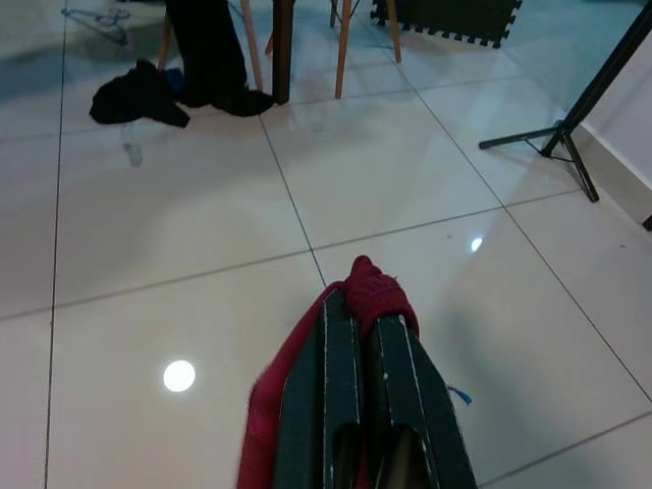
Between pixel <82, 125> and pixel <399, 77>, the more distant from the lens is pixel <399, 77>.
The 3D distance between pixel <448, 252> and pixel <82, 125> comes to 108.0 cm.
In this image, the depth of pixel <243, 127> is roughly 123.5 cm.
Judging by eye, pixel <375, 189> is 114.6 cm from the camera.
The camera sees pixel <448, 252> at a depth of 105.5 cm.
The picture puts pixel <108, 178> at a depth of 108.2 cm.
